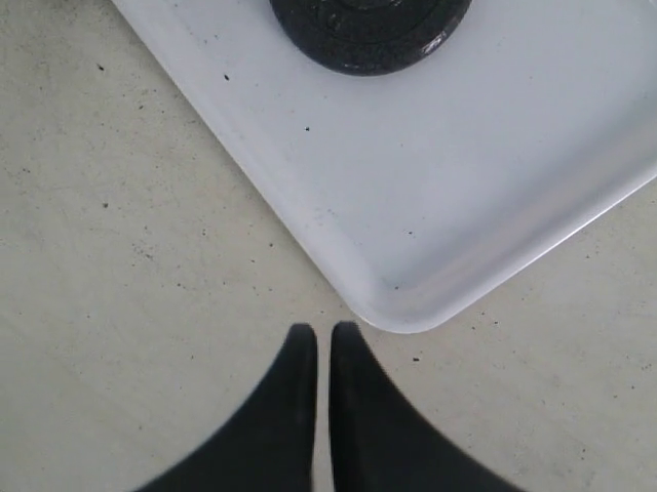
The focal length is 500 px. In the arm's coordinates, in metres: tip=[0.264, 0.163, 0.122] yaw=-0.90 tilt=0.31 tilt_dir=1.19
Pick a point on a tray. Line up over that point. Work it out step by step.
Tray: pixel (423, 181)
Where the gripper would land: (362, 269)
Offset right in the picture ≈ 0.029 m
Offset up in the picture ≈ 0.042 m
Picture right, in the arm's axes = (cos(yaw), sin(yaw)) = (cos(-0.90), sin(-0.90)) = (0.622, -0.783)
Picture up, in the arm's axes = (-sin(yaw), cos(yaw)) = (0.783, 0.622)
Move = offset right · picture right + offset up · picture up = 0.029 · (0.622, -0.783) + 0.042 · (0.783, 0.622) = (0.051, 0.003) m
Target = tip + move = (0.264, 0.163) + (0.051, 0.003) = (0.315, 0.166) m
Distance to move = √(0.051² + 0.003²) = 0.051 m
Lined up to begin with (within 0.02 m)? 0.051 ≥ 0.02, so no
